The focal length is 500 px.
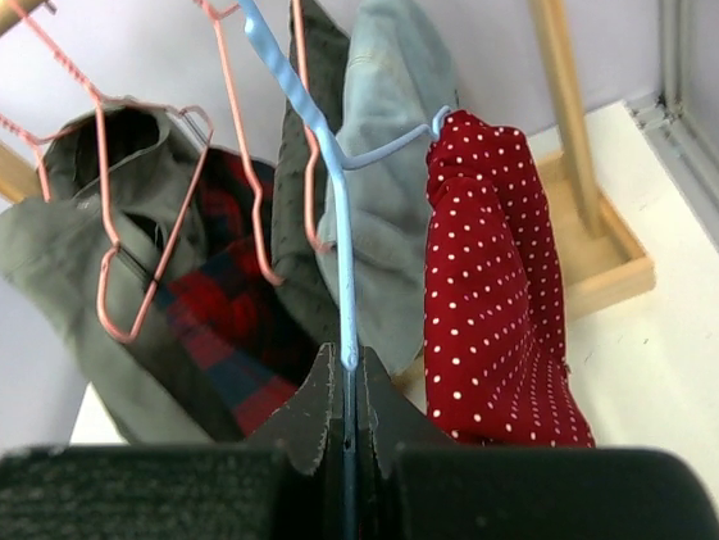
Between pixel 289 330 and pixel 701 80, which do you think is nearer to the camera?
pixel 289 330

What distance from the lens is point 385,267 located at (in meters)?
0.43

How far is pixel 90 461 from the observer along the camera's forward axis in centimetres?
3.3

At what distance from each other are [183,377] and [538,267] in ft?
1.04

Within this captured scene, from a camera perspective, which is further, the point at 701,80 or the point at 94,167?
the point at 701,80

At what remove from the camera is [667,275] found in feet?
1.97

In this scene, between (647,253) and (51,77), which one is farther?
(51,77)

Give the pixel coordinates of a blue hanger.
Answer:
(341, 259)

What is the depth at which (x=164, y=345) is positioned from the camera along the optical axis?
0.44 metres

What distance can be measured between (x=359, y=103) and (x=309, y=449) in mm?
404

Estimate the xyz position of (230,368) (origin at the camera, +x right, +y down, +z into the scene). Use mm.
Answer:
(-107, 81, 410)

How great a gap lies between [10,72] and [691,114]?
0.98 meters

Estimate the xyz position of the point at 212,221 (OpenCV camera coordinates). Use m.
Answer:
(-0.175, -0.057, 0.595)

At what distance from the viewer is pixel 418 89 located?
520 mm

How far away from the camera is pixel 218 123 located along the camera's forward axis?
2.575ft

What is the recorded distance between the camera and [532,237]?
13.30 inches

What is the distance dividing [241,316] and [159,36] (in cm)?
46.7

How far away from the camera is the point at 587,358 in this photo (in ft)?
1.92
